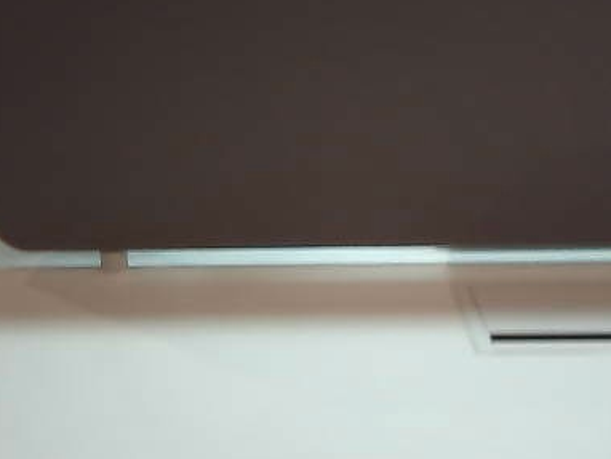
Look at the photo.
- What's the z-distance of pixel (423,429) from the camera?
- approximately 436mm
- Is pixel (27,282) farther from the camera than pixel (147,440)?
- yes
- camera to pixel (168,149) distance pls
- approximately 591mm
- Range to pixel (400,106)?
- approximately 567mm
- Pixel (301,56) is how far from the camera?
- approximately 552mm
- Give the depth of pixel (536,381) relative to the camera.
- approximately 480mm
